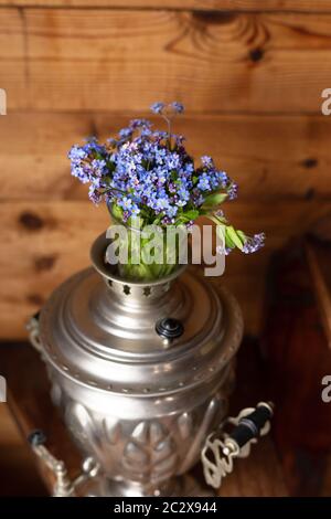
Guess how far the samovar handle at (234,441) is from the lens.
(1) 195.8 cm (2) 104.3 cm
2
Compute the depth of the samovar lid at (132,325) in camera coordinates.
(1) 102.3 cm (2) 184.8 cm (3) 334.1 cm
1
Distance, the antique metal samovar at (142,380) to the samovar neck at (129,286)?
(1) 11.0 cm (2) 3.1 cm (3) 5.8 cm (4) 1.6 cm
1
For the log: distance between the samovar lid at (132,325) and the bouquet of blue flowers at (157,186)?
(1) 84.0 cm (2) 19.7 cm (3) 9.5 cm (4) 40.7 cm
2
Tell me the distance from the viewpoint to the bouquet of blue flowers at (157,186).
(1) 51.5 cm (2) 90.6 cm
2
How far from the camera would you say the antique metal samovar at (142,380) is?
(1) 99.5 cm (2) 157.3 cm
1
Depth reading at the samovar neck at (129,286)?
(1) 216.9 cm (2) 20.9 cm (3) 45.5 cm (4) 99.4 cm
4
